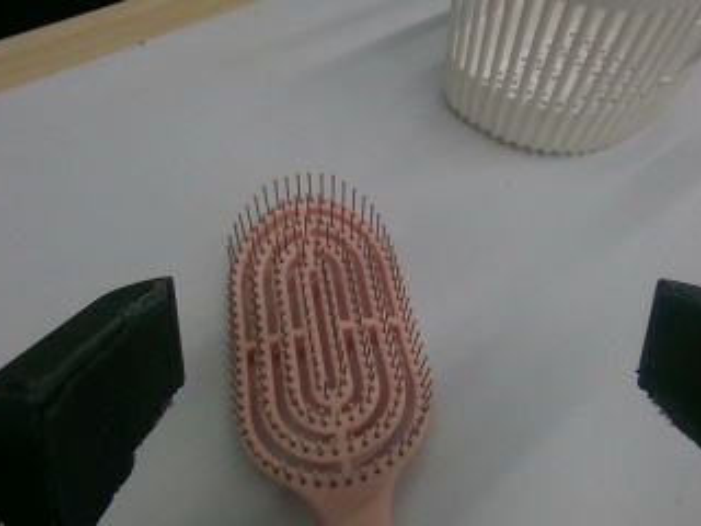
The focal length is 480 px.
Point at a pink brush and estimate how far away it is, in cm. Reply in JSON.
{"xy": [325, 360], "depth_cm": 18.0}
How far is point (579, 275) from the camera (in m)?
0.22
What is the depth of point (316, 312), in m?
0.19
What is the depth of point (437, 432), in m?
0.18
